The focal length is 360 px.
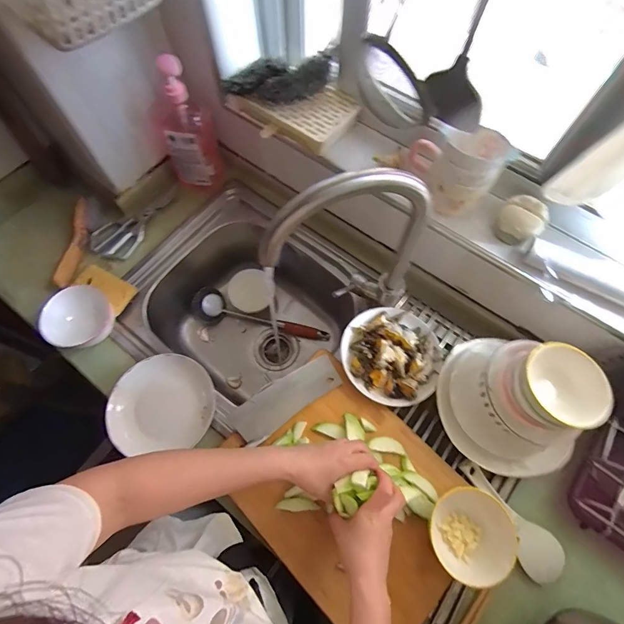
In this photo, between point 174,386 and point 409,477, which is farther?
point 174,386

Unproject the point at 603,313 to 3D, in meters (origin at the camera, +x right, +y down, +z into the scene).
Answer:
(0.427, 0.003, 0.529)

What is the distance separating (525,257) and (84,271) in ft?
2.605

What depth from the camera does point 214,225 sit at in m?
0.817

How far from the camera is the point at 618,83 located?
1.384 ft

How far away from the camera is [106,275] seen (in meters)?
0.731

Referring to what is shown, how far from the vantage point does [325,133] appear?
612mm

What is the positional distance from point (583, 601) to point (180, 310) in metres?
0.905

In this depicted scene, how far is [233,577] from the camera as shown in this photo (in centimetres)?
39.3

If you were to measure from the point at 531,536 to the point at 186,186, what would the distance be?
0.921m

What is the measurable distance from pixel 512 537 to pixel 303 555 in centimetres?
30.1

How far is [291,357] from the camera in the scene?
2.957 ft

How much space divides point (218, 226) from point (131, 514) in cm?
59.6

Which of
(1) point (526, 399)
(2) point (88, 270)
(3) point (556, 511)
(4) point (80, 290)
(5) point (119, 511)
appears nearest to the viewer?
(5) point (119, 511)

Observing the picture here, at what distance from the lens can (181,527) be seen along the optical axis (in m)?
0.501

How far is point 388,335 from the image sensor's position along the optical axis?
62.6cm

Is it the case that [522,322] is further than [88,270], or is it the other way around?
[88,270]

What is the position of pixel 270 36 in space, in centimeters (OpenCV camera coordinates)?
(-7.6, -50.6, 66.3)

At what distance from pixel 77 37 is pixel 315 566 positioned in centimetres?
80.9

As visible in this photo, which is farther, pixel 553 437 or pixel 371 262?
pixel 371 262

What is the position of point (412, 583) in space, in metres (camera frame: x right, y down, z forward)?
(0.143, 0.384, 0.510)

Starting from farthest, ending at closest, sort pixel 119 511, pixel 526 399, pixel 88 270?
pixel 88 270 > pixel 526 399 > pixel 119 511

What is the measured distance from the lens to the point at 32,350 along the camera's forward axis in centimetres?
111.5
